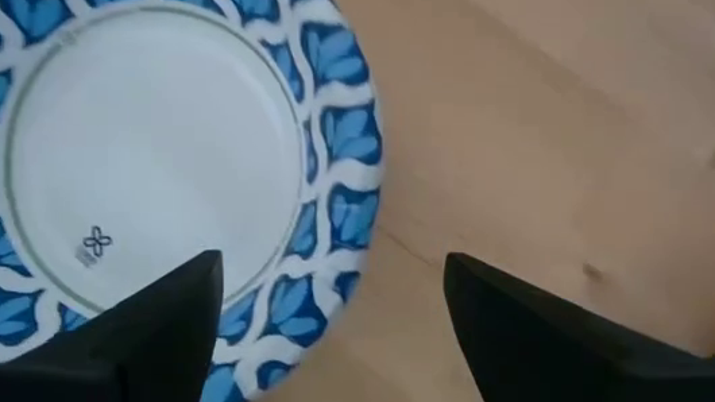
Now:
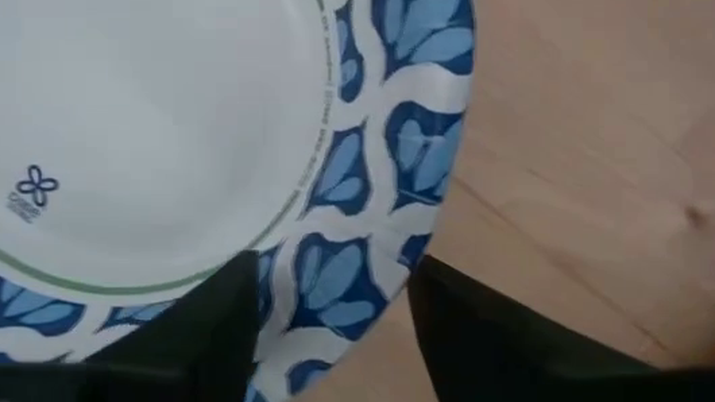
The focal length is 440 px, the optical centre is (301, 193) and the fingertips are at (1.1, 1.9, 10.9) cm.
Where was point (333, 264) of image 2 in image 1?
[291, 293]
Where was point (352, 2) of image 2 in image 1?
[311, 119]
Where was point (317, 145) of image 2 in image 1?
[292, 214]
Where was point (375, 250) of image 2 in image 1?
[317, 281]
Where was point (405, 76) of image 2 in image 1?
[337, 166]
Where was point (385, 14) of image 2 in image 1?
[326, 128]
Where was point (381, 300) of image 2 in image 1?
[322, 317]
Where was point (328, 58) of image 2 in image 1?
[300, 155]
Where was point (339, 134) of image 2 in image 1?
[304, 205]
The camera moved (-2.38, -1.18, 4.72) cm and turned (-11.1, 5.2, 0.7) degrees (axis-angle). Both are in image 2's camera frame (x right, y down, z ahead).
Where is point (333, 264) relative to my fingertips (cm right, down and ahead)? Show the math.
Match in image 1: (291, 293)
Lens distortion: small
Without the rotation = (291, 293) rotated by (11.1, -5.2, -0.7) degrees = (252, 207)
Shift in x = 252 - 333 = -81 px
Pixels from centre = 252 - 301 = -49 px
Depth = (focal length * move right - pixels from centre * move ahead) / shift = (440 * (-2.38) - (-49) * 4.72) / (-81) = (-1047.2 - (-231.28)) / (-81) = -815.92 / (-81) = 10.1 cm
Right of the camera = (x - centre x) * depth / focal length = (333 - 301) * 10.1 / 440 = 0.7 cm
Down from the camera = (y - centre y) * depth / focal length = (264 - 193) * 10.1 / 440 = 1.6 cm
From the fingertips = (right, down, depth) - fingertips = (0.7, 1.6, 10.1) - (1.1, 1.9, 10.9) = (-0.4, -0.3, -0.8) cm
Would the fingertips close on that exact spot? yes
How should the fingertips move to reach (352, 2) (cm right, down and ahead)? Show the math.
Match in image 1: (311, 119)
Lens distortion: small
Without the rotation = (311, 119) rotated by (11.1, -5.2, -0.7) degrees = (269, 27)
Shift in x = 269 - 352 = -83 px
Pixels from centre = 269 - 301 = -32 px
Depth = (focal length * move right - pixels from centre * move ahead) / shift = (440 * (-2.38) - (-32) * 4.72) / (-83) = (-1047.2 - (-151.04)) / (-83) = -896.16 / (-83) = 10.8 cm
Right of the camera = (x - centre x) * depth / focal length = (352 - 301) * 10.8 / 440 = 1.3 cm
Down from the camera = (y - centre y) * depth / focal length = (2 - 193) * 10.8 / 440 = -4.7 cm
From the fingertips = (right, down, depth) - fingertips = (1.3, -4.7, 10.8) - (1.1, 1.9, 10.9) = (0.2, -6.6, -0.1) cm
Would the fingertips close on that exact spot? no
